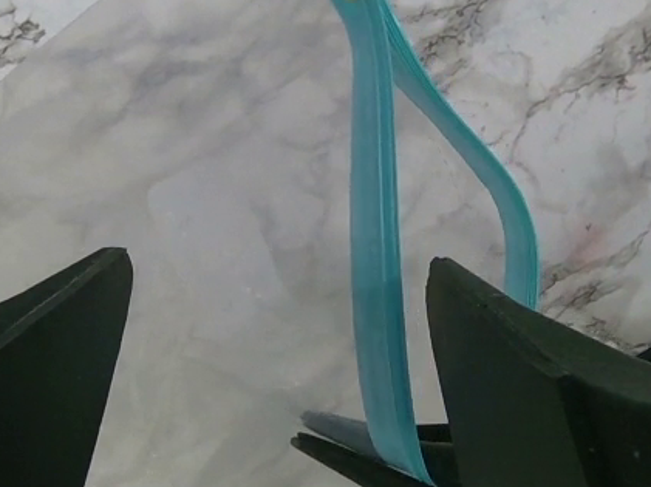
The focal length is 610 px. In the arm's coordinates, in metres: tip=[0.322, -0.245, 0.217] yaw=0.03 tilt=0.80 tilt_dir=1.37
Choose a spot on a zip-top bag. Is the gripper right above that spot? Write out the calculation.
Zip-top bag: at (156, 220)
Where the gripper would land: (207, 195)
Gap right in the image ≈ -0.028 m
Gap up in the image ≈ -0.013 m
Image right, in the arm's axes = (cos(yaw), sin(yaw)) = (cos(0.03), sin(0.03)) = (1.000, 0.030)
Image up, in the arm's axes = (-sin(yaw), cos(yaw)) = (-0.030, 1.000)
Move = gap right × image right + gap up × image up = -0.028 × (1.000, 0.030) + (-0.013) × (-0.030, 1.000) = (-0.028, -0.014) m
Goal = tip + move = (0.322, -0.245) + (-0.028, -0.014) = (0.294, -0.259) m
Distance to move = √((-0.028)² + (-0.014)²) = 0.031 m
Lined up (within 0.02 m)? 0.031 ≥ 0.02, so no
